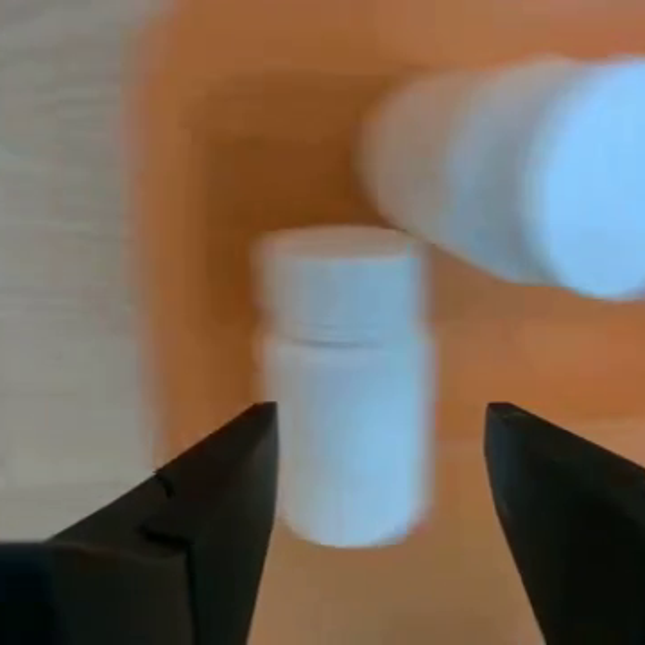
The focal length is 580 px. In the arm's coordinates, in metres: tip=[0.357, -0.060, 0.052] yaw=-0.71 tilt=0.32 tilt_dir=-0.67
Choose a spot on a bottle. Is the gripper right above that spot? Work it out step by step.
Bottle: pixel (346, 348)
Going straight down, the gripper lands at: (347, 386)
Offset right in the picture ≈ 0.001 m
Offset up in the picture ≈ 0.008 m
Picture right, in the arm's axes = (cos(yaw), sin(yaw)) = (cos(-0.71), sin(-0.71)) = (0.758, -0.652)
Picture up, in the arm's axes = (-sin(yaw), cos(yaw)) = (0.652, 0.758)
Move = offset right * picture right + offset up * picture up = 0.001 * (0.758, -0.652) + 0.008 * (0.652, 0.758) = (0.006, 0.005) m
Target = tip + move = (0.357, -0.060) + (0.006, 0.005) = (0.363, -0.055) m
Distance to move = sqrt(0.006^2 + 0.005^2) = 0.008 m
Lined up (within 0.02 m)? 0.008 < 0.02, so yes
